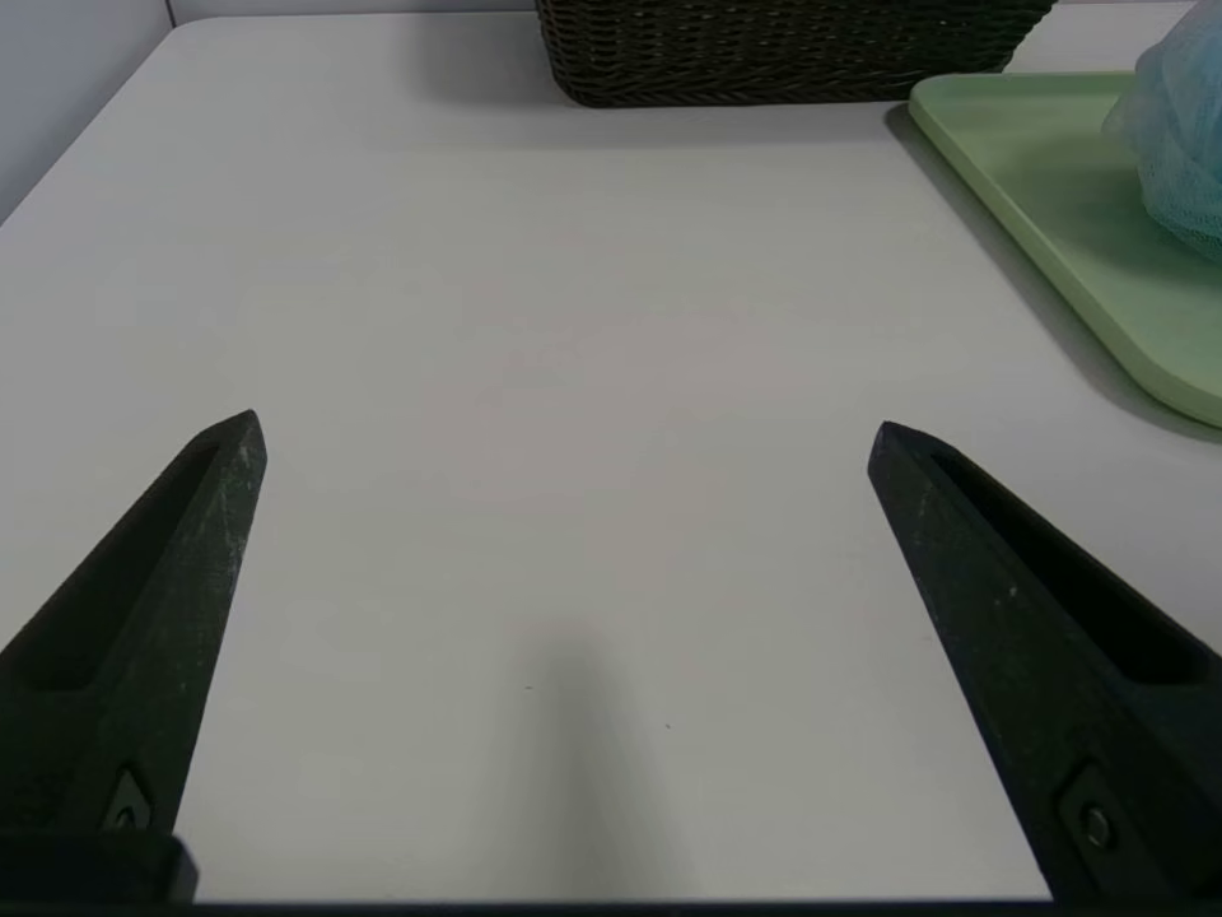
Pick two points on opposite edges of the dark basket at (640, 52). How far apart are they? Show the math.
True span ≈ 23.4 cm
Opposite edges: (549, 53), (1011, 53)
Span in the image = 1011 - 549 = 462 px
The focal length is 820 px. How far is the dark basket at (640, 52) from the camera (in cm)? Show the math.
Depth = focal length * true span / span in the image = 820 * 23.4 / 462 = 41.5 cm
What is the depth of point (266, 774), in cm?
18.1
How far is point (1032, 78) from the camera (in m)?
0.419
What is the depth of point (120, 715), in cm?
7.4
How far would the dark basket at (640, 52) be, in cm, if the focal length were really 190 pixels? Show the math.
Depth = focal length * true span / span in the image = 190 * 23.4 / 462 = 9.6 cm
